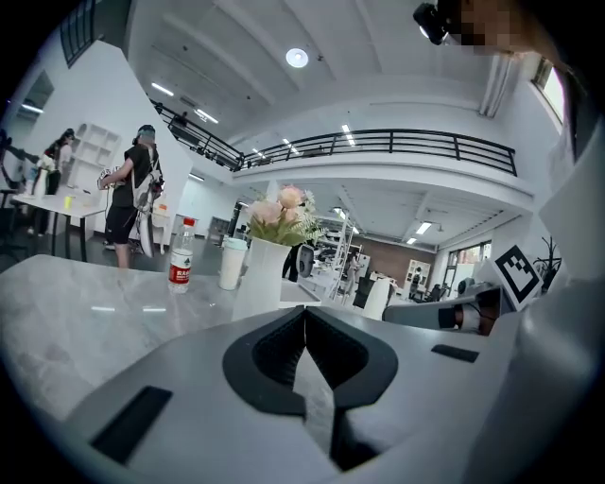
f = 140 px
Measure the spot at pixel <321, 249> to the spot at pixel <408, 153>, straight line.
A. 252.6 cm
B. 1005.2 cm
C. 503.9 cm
A

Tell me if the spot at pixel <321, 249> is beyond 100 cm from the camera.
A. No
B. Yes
B

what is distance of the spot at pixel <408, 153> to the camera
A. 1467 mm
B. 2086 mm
B

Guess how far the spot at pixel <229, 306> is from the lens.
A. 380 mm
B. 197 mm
A

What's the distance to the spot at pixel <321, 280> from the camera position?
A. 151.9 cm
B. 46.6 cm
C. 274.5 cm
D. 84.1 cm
C

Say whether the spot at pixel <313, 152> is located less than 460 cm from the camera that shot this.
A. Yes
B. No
A

